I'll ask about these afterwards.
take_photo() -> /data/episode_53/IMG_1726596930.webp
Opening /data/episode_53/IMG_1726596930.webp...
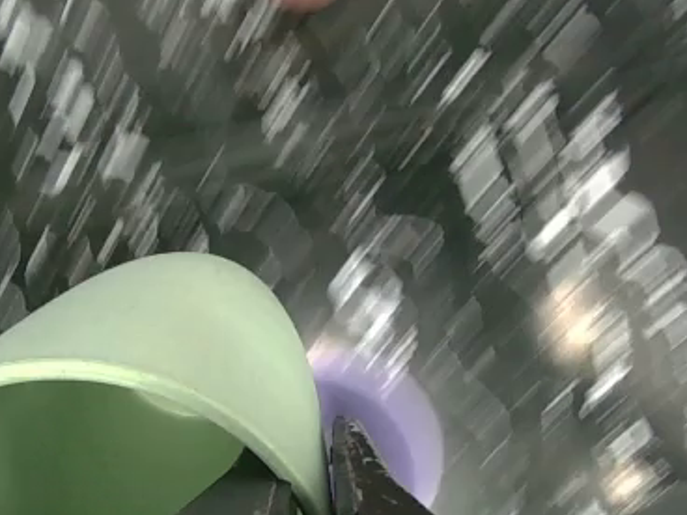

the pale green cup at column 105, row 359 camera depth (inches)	4.1
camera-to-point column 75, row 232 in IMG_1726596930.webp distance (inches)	15.9
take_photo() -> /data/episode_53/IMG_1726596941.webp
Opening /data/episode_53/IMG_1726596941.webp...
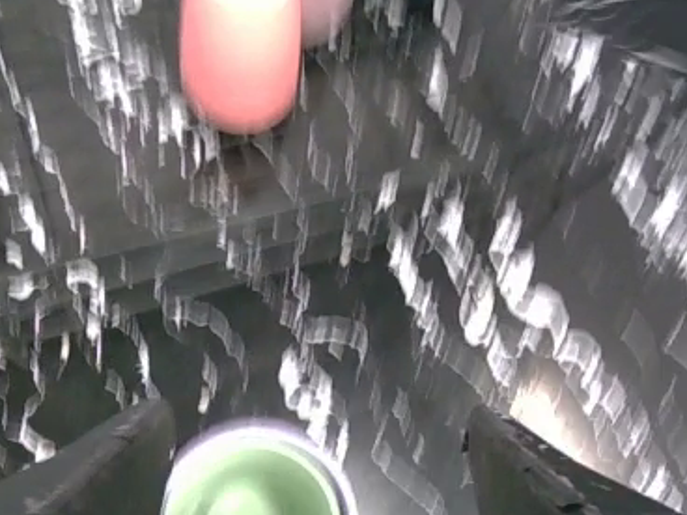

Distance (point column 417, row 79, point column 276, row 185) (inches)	5.6
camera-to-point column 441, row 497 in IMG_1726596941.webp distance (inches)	17.5
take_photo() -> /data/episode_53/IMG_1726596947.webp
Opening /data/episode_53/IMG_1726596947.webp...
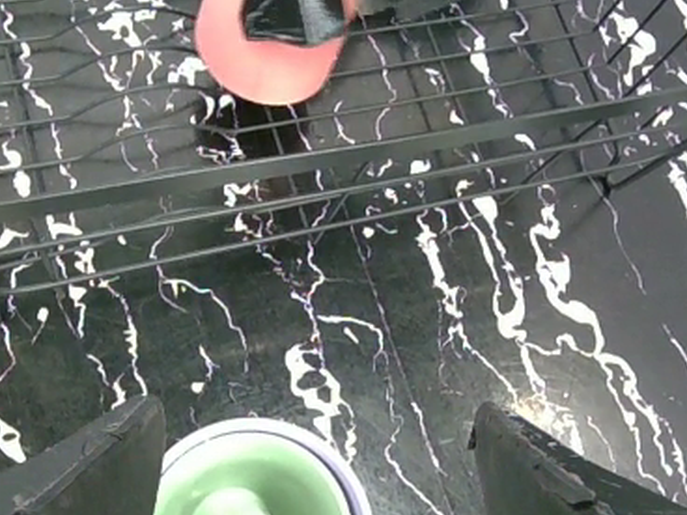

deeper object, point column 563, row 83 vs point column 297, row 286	point column 563, row 83
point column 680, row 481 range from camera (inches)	16.7
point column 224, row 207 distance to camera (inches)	16.4
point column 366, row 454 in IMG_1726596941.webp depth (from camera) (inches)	17.5
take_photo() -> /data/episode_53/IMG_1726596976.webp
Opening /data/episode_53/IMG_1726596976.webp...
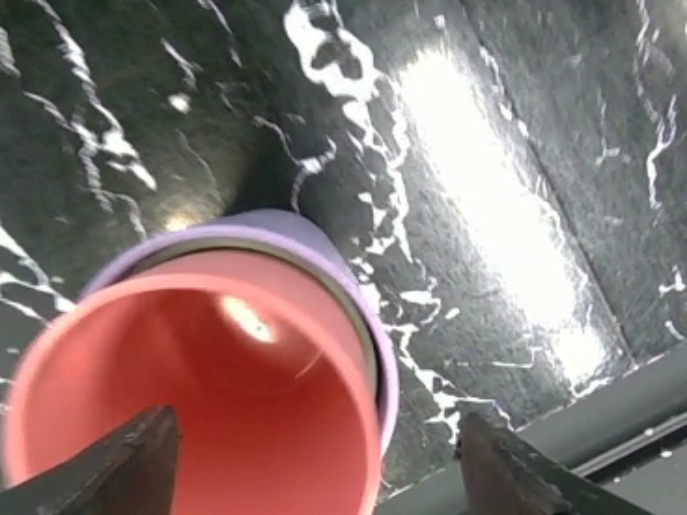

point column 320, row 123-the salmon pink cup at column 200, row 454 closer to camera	salmon pink cup at column 200, row 454
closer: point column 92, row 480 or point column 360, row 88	point column 92, row 480
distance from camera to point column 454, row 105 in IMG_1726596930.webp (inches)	17.8
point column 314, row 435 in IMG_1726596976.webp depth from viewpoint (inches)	8.3
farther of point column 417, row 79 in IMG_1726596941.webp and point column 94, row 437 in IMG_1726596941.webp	point column 417, row 79 in IMG_1726596941.webp
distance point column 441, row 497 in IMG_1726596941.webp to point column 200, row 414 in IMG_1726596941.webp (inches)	6.2
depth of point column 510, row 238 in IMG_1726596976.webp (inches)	12.0
